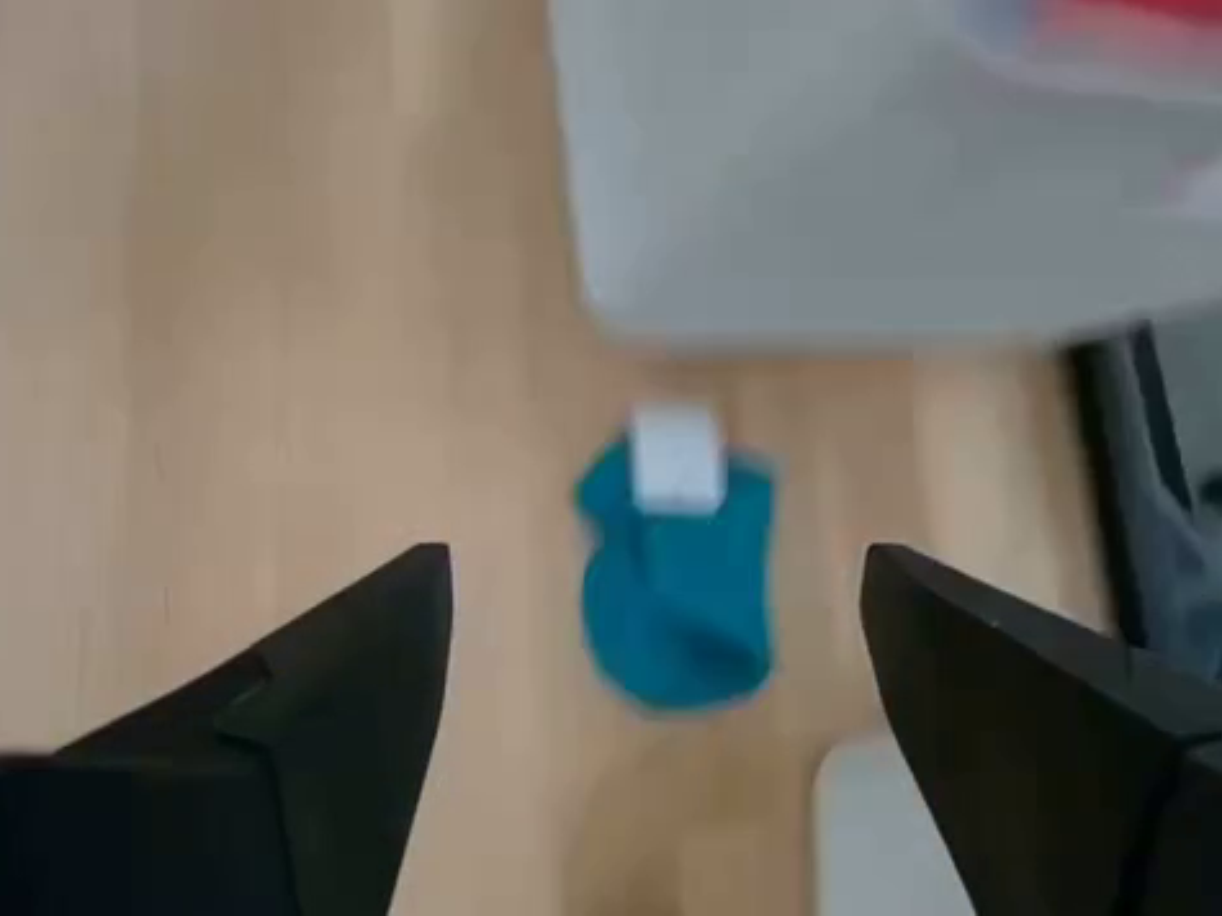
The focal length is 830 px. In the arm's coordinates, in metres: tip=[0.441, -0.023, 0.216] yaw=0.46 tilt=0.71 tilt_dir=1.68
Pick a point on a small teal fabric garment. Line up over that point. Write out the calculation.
Small teal fabric garment: pixel (677, 575)
Going straight down, the gripper lands at: (441, 666)
Gap right in the image ≈ 0.083 m
Gap up in the image ≈ 0.034 m
Image right, in the arm's axes = (cos(yaw), sin(yaw)) = (cos(0.46), sin(0.46)) = (0.896, 0.444)
Image up, in the arm's axes = (-sin(yaw), cos(yaw)) = (-0.444, 0.896)
Move = gap right * image right + gap up * image up = 0.083 * (0.896, 0.444) + 0.034 * (-0.444, 0.896) = (0.059, 0.067) m
Target = tip + move = (0.441, -0.023) + (0.059, 0.067) = (0.500, 0.044) m
Length of the move = sqrt(0.059^2 + 0.067^2) = 0.089 m
Lined up before the move (within 0.02 m)? 0.089 >= 0.02, so no
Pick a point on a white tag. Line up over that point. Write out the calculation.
White tag: pixel (677, 464)
Going straight down, the gripper lands at: (441, 666)
Gap right in the image ≈ 0.091 m
Gap up in the image ≈ 0.082 m
Image right, in the arm's axes = (cos(yaw), sin(yaw)) = (cos(0.46), sin(0.46)) = (0.896, 0.444)
Image up, in the arm's axes = (-sin(yaw), cos(yaw)) = (-0.444, 0.896)
Move = gap right * image right + gap up * image up = 0.091 * (0.896, 0.444) + 0.082 * (-0.444, 0.896) = (0.045, 0.114) m
Target = tip + move = (0.441, -0.023) + (0.045, 0.114) = (0.486, 0.091) m
Length of the move = sqrt(0.045^2 + 0.114^2) = 0.123 m
Lined up before the move (within 0.02 m)? 0.123 >= 0.02, so no
